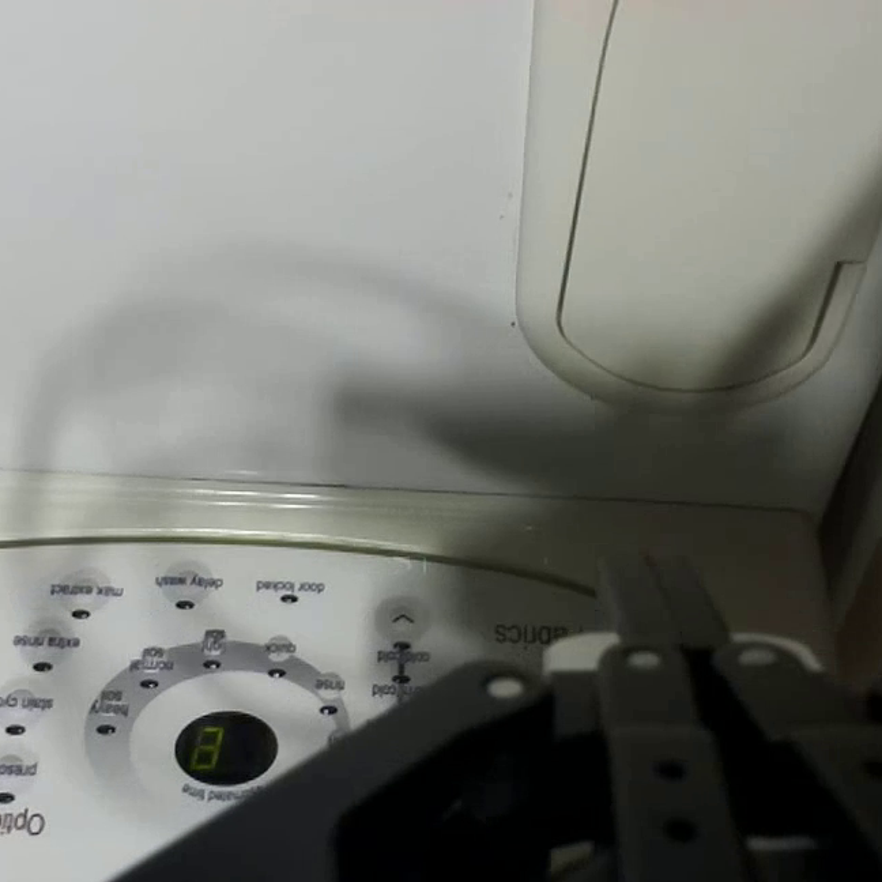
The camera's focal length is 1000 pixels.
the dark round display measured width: 35 mm
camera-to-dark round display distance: 346 mm
